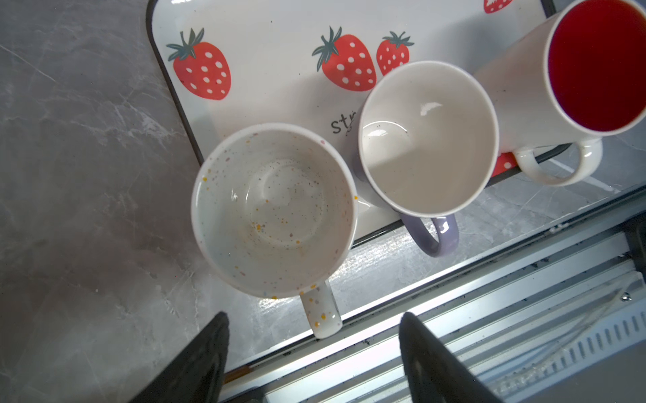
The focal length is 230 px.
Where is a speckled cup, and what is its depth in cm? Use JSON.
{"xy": [276, 209], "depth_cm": 20.6}
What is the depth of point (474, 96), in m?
0.136
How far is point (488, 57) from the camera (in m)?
0.224
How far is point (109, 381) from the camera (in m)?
0.216
